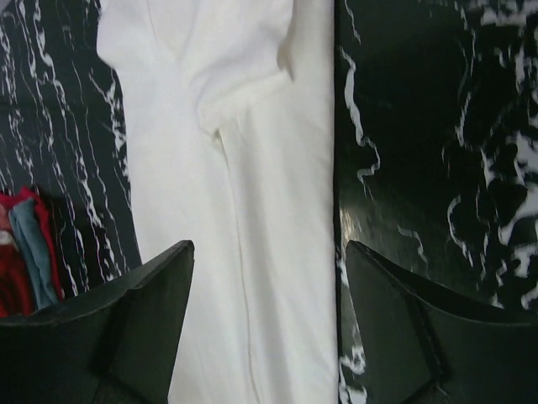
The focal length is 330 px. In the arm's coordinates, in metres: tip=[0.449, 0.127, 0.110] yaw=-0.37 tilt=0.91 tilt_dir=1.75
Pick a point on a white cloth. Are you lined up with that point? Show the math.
White cloth: pixel (245, 191)
Going straight down, the gripper lands at: (348, 217)
Gap right in the image ≈ -0.078 m
Gap up in the image ≈ 0.016 m
Image right, in the arm's axes = (cos(yaw), sin(yaw)) = (cos(-0.37), sin(-0.37)) = (0.932, -0.362)
Image up, in the arm's axes = (-sin(yaw), cos(yaw)) = (0.362, 0.932)
Move = gap right * image right + gap up * image up = -0.078 * (0.932, -0.362) + 0.016 * (0.362, 0.932) = (-0.067, 0.043) m
Goal = tip + move = (0.449, 0.127) + (-0.067, 0.043) = (0.382, 0.170) m
Distance to move = sqrt((-0.067)^2 + 0.043^2) = 0.080 m
Lined up (within 0.02 m)? 0.080 >= 0.02, so no
